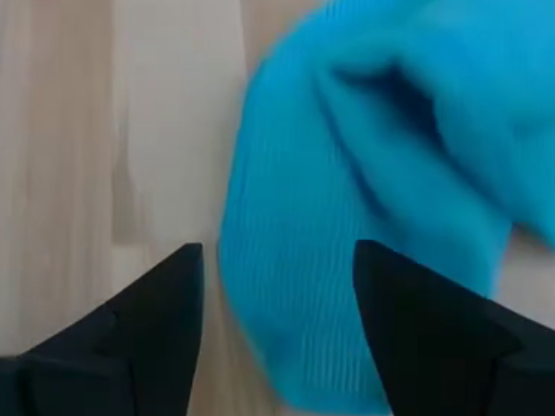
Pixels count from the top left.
> How far is the towel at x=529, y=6 displaced sideways from the gripper fingers? Round it.
8 cm right, approximately.
> Along the gripper's pointing direction, how far is the fingertip plane from the towel? Round it.
That'd be 6 cm.
> Measure how far the towel sits above or below the gripper's centerline in the wrist view. Round it.
Jog 6 cm up.
